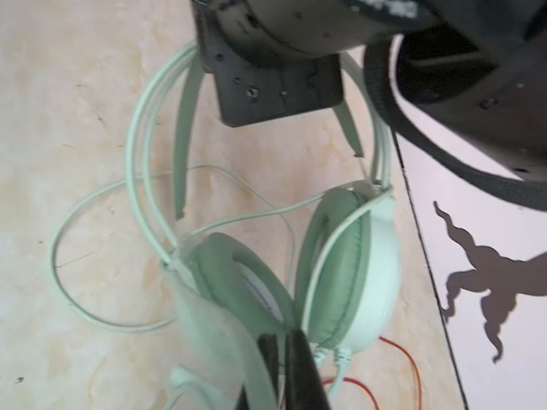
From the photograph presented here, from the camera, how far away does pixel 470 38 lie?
80 millimetres

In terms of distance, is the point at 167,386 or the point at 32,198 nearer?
the point at 32,198

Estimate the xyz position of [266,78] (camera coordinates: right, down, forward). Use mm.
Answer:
(-3, -57, 171)

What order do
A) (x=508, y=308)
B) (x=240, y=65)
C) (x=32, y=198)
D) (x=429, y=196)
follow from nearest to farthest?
(x=240, y=65), (x=32, y=198), (x=508, y=308), (x=429, y=196)

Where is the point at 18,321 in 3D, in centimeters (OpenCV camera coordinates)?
(-19.3, 8.0, 30.3)

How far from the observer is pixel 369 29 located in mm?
85

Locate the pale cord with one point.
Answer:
(260, 392)

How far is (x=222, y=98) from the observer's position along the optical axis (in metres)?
0.17

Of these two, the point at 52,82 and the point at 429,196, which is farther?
the point at 429,196

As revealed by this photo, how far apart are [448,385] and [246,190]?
0.45m

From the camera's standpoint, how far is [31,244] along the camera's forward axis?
12.36 inches

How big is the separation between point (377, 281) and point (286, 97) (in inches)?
4.71

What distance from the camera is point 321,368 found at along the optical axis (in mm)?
476

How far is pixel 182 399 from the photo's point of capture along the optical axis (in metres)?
0.37

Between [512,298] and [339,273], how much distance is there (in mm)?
523

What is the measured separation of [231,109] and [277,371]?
115 mm

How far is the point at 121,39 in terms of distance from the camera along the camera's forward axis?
38.9 cm

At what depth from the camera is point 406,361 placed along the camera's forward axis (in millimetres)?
578
